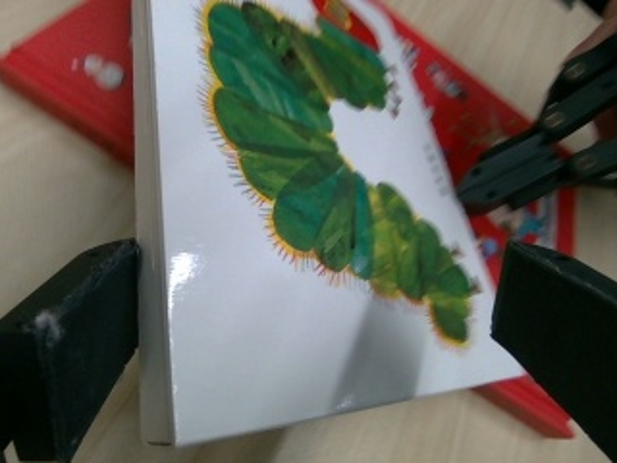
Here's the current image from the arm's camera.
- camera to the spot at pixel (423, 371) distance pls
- 115 millimeters
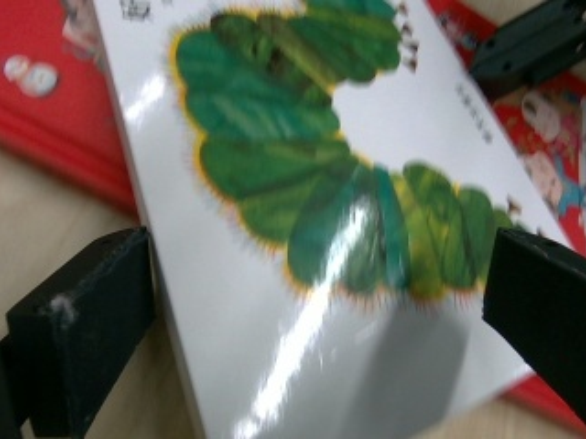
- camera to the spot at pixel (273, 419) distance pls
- 76 millimeters
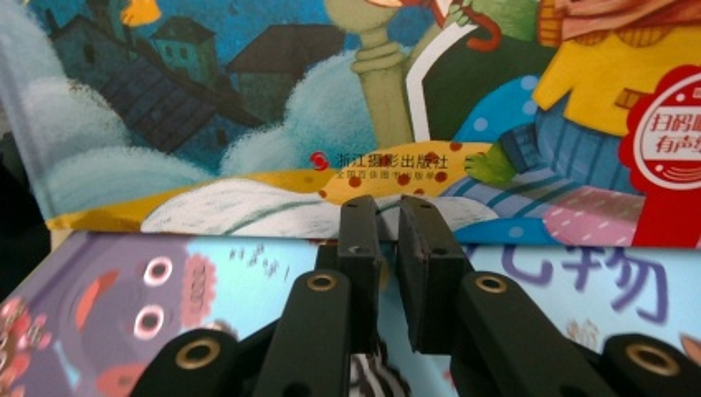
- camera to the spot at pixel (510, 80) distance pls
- 110 millimeters
